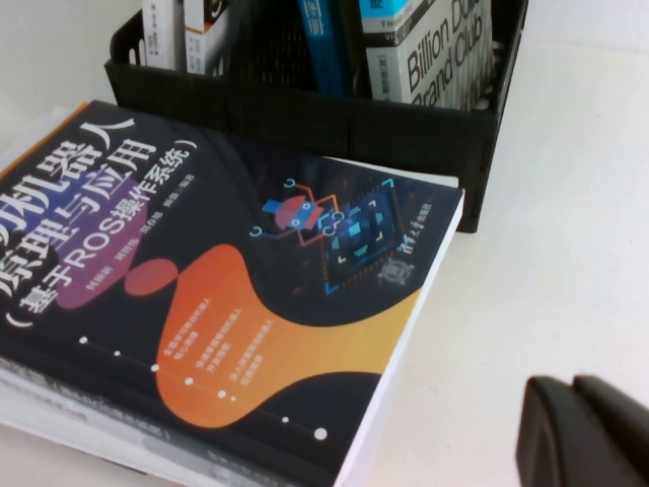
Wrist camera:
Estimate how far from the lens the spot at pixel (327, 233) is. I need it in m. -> Approximately 0.308 m
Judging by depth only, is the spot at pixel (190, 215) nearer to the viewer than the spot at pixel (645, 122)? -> Yes
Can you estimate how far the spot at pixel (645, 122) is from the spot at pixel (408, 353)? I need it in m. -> Approximately 0.287 m
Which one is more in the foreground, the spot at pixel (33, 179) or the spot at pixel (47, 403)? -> The spot at pixel (47, 403)
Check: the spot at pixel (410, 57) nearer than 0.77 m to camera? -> Yes
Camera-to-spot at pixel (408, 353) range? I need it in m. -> Approximately 0.347 m
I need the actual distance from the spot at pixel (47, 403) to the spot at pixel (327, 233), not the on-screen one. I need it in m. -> Approximately 0.150 m
